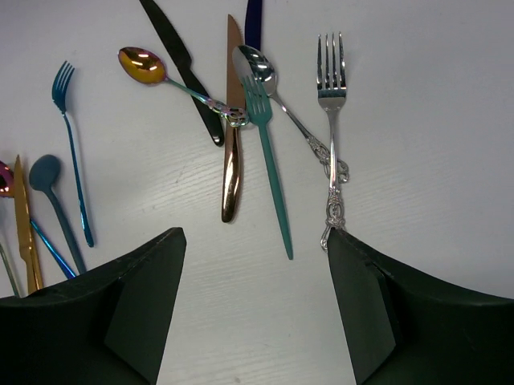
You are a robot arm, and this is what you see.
Query: If the goal is to move the gripper away from the blue fork near (x=61, y=82), is the correct sideways direction left or right?
Result: right
Query: Direction in the image for moving the blue fork near (x=61, y=82) to the copper knife near (x=26, y=237)? Answer up or down.
Result: down
Query: In terms of horizontal position, does the silver fork near (x=331, y=83) sit left of the gripper? Write 1 for yes and 0 for no.
Result: 0
Query: The copper knife near (x=26, y=237) left or right of gripper?
Result: left
Query: If the copper knife near (x=26, y=237) stays put, which way does the teal fork near (x=258, y=102) go to reach it, right or left?
Result: left
